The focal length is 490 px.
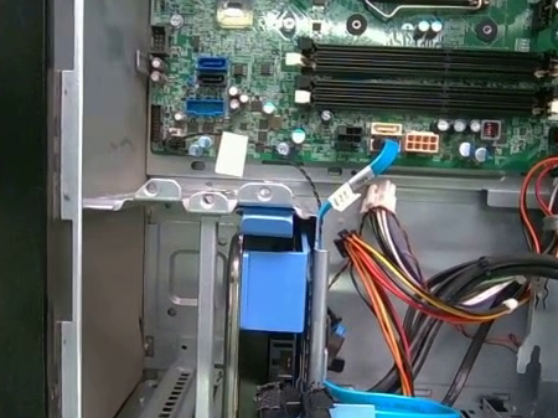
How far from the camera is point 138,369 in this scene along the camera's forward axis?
0.301m

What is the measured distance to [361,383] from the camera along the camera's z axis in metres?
0.328

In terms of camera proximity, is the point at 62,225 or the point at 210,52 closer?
the point at 62,225

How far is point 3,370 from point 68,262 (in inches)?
1.52

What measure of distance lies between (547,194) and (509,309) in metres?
0.083

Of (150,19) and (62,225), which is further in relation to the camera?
(150,19)

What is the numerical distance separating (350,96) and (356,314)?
0.141 meters

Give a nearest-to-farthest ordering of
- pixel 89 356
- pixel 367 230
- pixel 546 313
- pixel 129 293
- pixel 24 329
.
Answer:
pixel 24 329, pixel 89 356, pixel 546 313, pixel 129 293, pixel 367 230

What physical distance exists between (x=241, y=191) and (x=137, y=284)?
0.564 feet

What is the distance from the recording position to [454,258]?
12.59 inches

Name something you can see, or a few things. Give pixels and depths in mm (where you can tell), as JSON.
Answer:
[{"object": "disk", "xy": [272, 290], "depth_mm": 163}, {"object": "flat blue cable", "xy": [393, 417]}]

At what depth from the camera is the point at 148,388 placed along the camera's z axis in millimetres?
300

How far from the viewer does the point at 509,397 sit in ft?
1.072

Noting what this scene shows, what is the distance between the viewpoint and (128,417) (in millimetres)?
255

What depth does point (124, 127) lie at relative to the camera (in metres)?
0.268

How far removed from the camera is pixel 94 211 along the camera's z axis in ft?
0.536

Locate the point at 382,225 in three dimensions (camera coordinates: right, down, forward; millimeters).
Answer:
(62, 10, 295)

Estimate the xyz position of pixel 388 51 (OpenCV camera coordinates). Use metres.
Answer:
(0.065, -0.093, 0.294)
